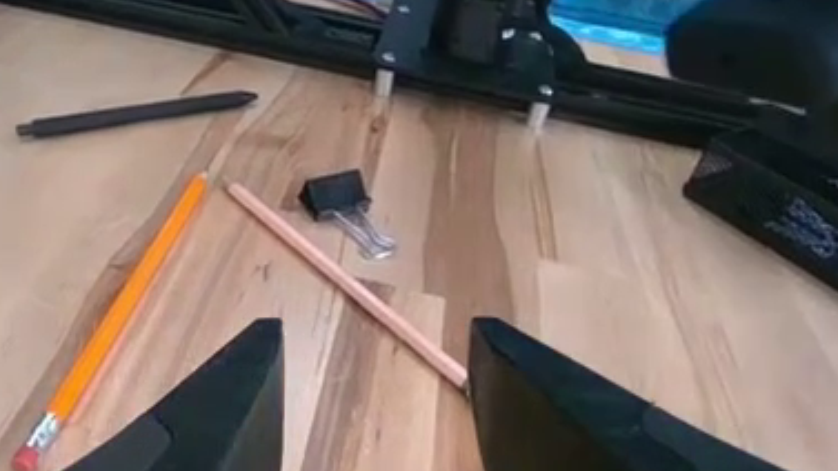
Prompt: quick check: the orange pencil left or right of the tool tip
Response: Left

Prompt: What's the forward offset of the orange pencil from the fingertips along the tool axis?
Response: 16.1 centimetres

